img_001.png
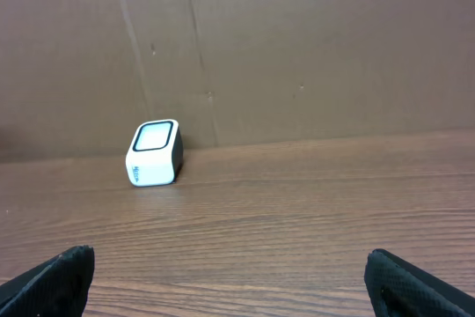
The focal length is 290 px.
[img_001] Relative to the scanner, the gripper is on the right.
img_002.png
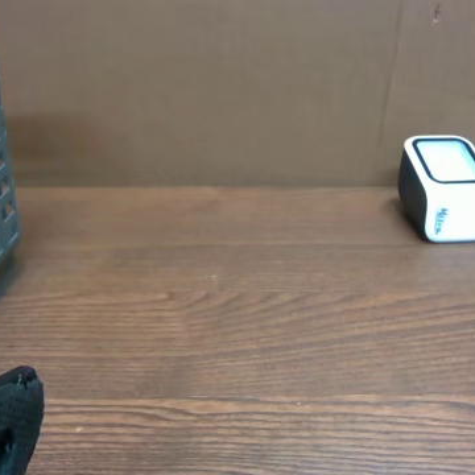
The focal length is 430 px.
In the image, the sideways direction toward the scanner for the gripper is right.
